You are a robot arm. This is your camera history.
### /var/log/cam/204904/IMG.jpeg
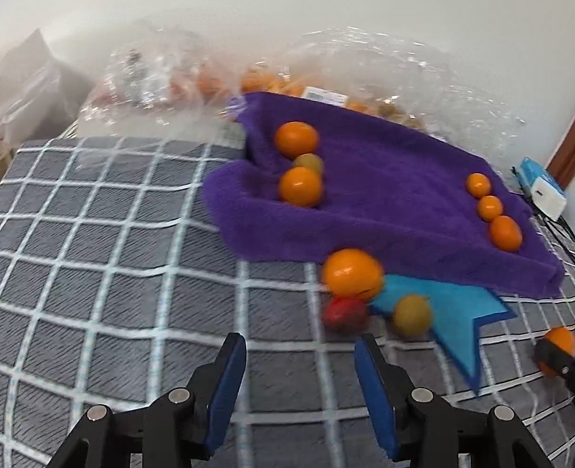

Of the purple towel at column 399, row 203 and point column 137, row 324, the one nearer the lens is point column 137, row 324.
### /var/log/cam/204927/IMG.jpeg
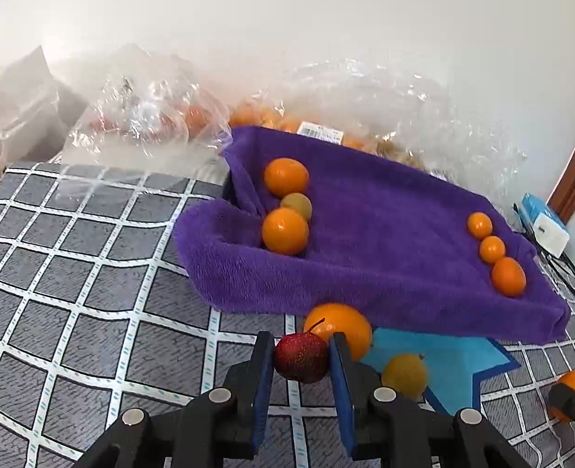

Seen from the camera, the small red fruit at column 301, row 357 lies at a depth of 10 centimetres.
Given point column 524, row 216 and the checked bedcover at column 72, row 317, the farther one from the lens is point column 524, row 216.
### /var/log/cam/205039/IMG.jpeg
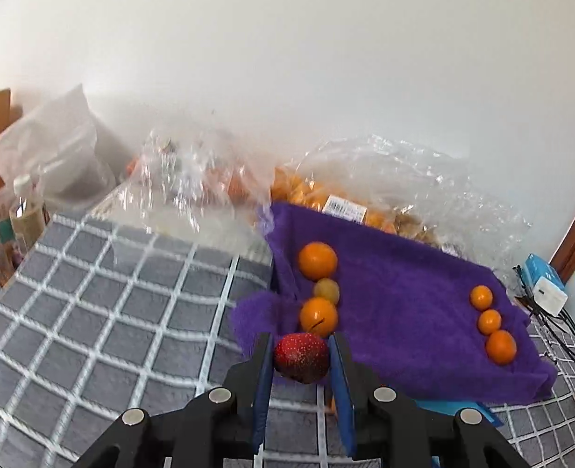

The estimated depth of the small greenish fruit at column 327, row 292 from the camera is 25 centimetres.
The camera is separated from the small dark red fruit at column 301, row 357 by 10 centimetres.
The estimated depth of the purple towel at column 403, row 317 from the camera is 27 centimetres.
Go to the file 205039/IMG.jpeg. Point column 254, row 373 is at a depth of 8 centimetres.
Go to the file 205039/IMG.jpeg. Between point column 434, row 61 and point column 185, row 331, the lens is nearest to point column 185, row 331.
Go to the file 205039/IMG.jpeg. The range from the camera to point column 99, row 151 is 49 centimetres.
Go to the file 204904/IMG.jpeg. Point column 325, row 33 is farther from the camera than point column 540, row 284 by 12 centimetres.
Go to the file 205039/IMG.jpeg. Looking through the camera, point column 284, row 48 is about 39 centimetres away.
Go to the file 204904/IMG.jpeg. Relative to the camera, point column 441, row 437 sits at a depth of 5 centimetres.
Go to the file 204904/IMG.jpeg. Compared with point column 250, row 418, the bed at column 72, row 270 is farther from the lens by 3 centimetres.
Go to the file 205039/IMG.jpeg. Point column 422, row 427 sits 5 centimetres from the camera.
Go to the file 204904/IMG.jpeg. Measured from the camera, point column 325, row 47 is 34 centimetres away.
